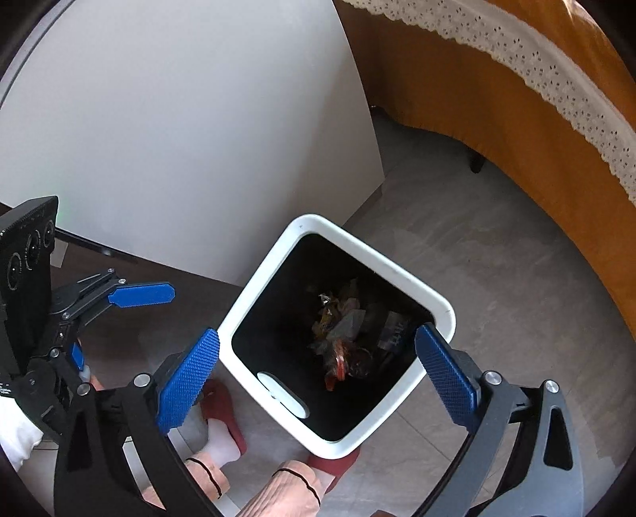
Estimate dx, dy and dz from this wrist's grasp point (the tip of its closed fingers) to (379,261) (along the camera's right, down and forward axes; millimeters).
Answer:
(57, -37, 96)

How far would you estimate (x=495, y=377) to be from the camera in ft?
0.20

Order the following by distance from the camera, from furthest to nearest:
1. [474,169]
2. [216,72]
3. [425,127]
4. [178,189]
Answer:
1. [474,169]
2. [425,127]
3. [178,189]
4. [216,72]

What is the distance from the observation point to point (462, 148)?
0.50 meters

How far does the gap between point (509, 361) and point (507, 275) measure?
0.19 metres

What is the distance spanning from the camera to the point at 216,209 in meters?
0.25

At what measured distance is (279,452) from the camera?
0.48 m

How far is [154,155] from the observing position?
0.510 ft

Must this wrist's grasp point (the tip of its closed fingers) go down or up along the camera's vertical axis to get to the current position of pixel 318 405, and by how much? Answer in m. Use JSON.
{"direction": "down", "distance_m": 0.146}

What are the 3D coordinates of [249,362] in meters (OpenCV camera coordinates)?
(-0.083, 0.123, 0.273)

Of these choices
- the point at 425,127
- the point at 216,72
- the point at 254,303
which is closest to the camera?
the point at 216,72

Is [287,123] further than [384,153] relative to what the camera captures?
No

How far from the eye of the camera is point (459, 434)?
1.184 ft

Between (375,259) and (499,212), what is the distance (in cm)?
43.8

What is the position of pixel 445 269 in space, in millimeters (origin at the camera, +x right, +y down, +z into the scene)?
(270, 16, 464)

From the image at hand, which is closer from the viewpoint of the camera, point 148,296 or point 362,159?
point 148,296

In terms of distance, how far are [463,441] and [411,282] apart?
0.46 meters

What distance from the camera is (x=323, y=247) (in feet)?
0.95

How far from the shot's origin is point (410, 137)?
56.1 centimetres

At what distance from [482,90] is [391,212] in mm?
348

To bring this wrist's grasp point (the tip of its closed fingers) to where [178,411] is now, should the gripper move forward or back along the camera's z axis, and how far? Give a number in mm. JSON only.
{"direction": "back", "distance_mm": 65}

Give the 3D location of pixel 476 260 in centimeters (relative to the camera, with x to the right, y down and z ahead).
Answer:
(34.0, -0.2, 44.2)

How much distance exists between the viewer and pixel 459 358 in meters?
0.07

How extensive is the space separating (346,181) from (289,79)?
0.21 meters

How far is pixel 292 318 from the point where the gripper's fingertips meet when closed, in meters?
0.29

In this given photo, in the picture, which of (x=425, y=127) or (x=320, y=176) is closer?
(x=320, y=176)

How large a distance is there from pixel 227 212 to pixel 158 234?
0.08 meters
